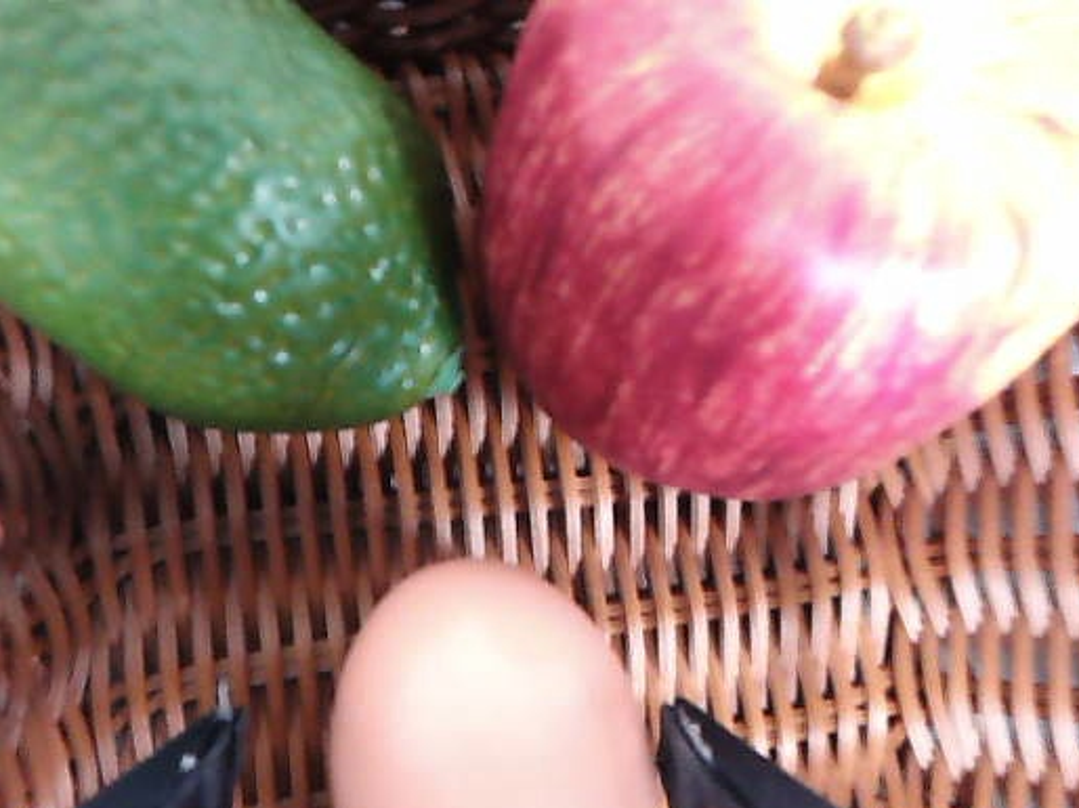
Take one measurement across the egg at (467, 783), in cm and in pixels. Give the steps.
True size ≈ 4.2 cm
Endpoints: (330, 783), (658, 783)
Apparent size = 658 - 330 = 328 px
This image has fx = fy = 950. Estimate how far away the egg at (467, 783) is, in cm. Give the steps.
Depth = focal length * true size / apparent size = 950 * 4.2 / 328 = 12.2 cm
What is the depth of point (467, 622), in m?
0.119
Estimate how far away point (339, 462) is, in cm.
15.2
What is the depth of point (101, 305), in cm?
10.5
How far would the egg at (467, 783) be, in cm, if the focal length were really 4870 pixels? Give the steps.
Depth = focal length * true size / apparent size = 4870 * 4.2 / 328 = 62.4 cm
